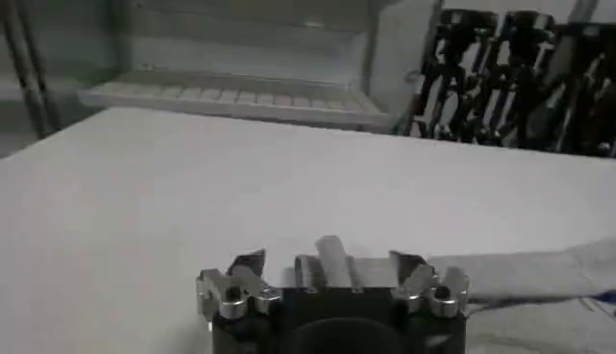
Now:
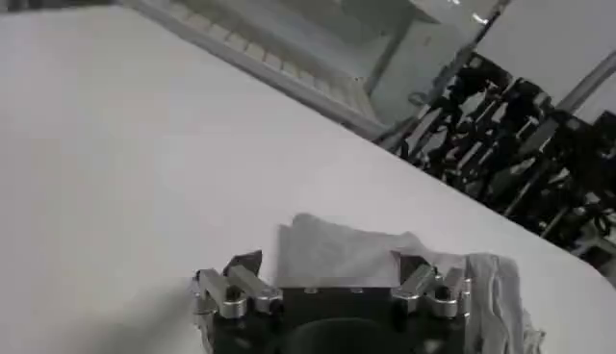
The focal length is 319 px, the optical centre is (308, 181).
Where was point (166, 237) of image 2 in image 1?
[180, 281]
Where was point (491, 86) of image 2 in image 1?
[481, 32]
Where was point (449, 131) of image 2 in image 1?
[458, 93]
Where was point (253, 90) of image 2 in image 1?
[244, 130]
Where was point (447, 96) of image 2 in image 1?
[442, 62]
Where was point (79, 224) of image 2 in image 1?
[99, 294]
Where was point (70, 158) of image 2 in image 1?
[85, 242]
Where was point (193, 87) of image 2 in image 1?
[187, 147]
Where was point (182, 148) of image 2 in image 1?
[184, 202]
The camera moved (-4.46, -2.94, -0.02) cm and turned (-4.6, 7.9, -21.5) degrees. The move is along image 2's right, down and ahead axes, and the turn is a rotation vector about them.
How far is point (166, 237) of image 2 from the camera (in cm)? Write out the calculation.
Match in image 1: (180, 281)
Lens distortion: small
Corrected for the turn = (180, 281) rotated by (4.6, -7.9, 21.5) degrees = (104, 195)
Disparity in x = 104 - 166 = -62 px
Pixels from centre = 104 - 308 = -204 px
Depth = (focal length * move right - pixels from centre * move ahead) / disparity = (319 * (-4.46) - (-204) * (-0.02)) / (-62) = (-1422.74 - 4.08) / (-62) = -1426.82 / (-62) = 23.0 cm
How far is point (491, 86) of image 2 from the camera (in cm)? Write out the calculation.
Match in image 1: (481, 32)
Lens distortion: small
Corrected for the turn = (481, 32) rotated by (4.6, -7.9, 21.5) degrees = (477, 77)
Disparity in x = 477 - 491 = -14 px
Pixels from centre = 477 - 308 = 169 px
Depth = (focal length * move right - pixels from centre * move ahead) / disparity = (319 * (-4.46) - 169 * (-0.02)) / (-14) = (-1422.74 - (-3.38)) / (-14) = -1419.36 / (-14) = 101.4 cm
